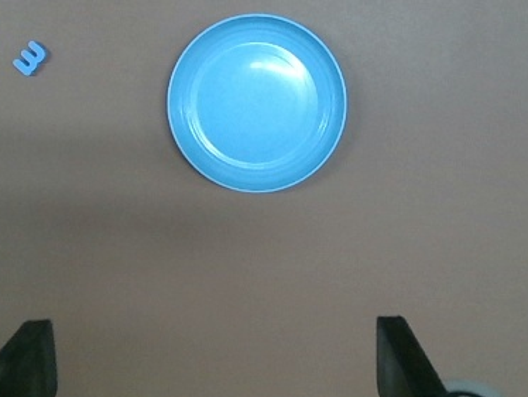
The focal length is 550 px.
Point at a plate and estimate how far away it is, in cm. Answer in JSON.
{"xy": [257, 92], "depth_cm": 61.9}
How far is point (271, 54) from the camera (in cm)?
61.4
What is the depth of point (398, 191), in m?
0.632
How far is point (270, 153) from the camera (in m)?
0.624
